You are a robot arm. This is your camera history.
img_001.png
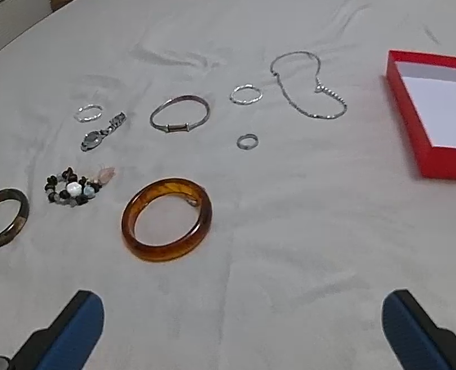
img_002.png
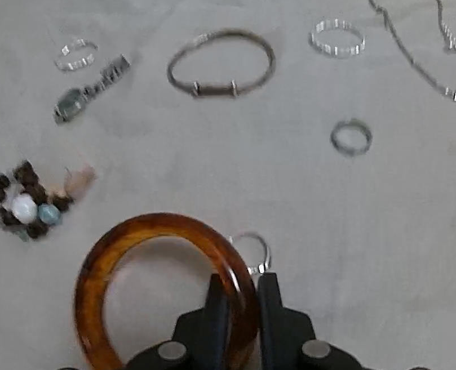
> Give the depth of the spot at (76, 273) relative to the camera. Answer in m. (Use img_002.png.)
Measured from the camera, the spot at (76, 273) is 0.149m away.
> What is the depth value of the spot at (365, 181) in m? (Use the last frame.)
Relative to the camera, the spot at (365, 181) sits at a depth of 0.153m.
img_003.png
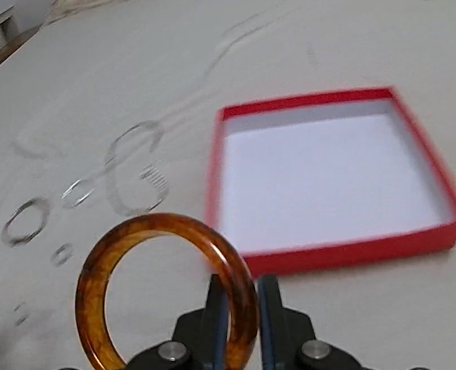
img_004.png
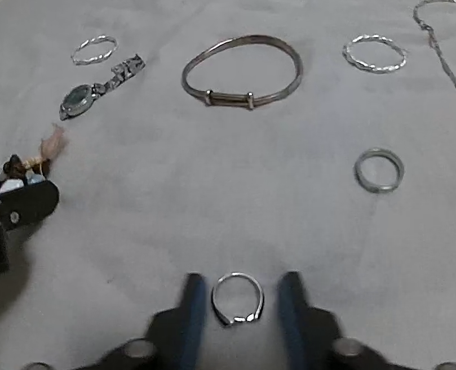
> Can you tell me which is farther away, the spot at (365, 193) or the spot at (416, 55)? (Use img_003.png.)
Of the spot at (365, 193) and the spot at (416, 55), the one farther from the camera is the spot at (416, 55).
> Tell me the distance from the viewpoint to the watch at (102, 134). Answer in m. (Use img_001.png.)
The estimated depth of the watch at (102, 134) from the camera is 0.387m.
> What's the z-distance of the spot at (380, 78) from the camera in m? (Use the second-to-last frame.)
The camera sees the spot at (380, 78) at a depth of 0.456m.
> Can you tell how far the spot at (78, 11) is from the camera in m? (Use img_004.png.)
The spot at (78, 11) appears at a camera distance of 0.329m.
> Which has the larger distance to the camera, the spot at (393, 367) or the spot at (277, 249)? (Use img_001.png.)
For the spot at (393, 367) versus the spot at (277, 249), the deeper object is the spot at (277, 249).
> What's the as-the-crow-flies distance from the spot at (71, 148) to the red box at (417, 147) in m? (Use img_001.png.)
As the crow flies, the spot at (71, 148) to the red box at (417, 147) is 0.375m.
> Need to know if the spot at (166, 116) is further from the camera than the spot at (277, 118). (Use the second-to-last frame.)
Yep
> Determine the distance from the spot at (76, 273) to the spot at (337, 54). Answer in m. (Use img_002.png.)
Straight-line distance, the spot at (76, 273) to the spot at (337, 54): 0.200m.
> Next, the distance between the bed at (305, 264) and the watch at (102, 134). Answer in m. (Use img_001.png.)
The 3D distance between the bed at (305, 264) and the watch at (102, 134) comes to 0.275m.
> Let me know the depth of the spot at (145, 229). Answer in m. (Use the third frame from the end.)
The spot at (145, 229) lies at roughly 0.125m from the camera.
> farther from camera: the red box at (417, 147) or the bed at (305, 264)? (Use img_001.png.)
Between the red box at (417, 147) and the bed at (305, 264), the object deeper in the scene is the red box.
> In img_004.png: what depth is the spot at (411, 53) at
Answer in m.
Relative to the camera, the spot at (411, 53) sits at a depth of 0.186m.
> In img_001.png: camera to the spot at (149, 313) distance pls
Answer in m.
The camera sees the spot at (149, 313) at a depth of 0.226m.
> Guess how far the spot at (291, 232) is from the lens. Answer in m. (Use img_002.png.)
Along the camera's viewing axis, the spot at (291, 232) is 0.145m out.
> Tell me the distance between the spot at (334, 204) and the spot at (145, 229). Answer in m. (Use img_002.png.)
In the real scene, the spot at (334, 204) and the spot at (145, 229) are separated by 0.081m, point to point.
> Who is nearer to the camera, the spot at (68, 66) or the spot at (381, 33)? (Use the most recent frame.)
Out of the spot at (68, 66) and the spot at (381, 33), closest to the camera is the spot at (381, 33).
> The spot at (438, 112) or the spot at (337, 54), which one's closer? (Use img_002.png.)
The spot at (337, 54) and the spot at (438, 112) differ in depth, and the closer of them is the spot at (438, 112).
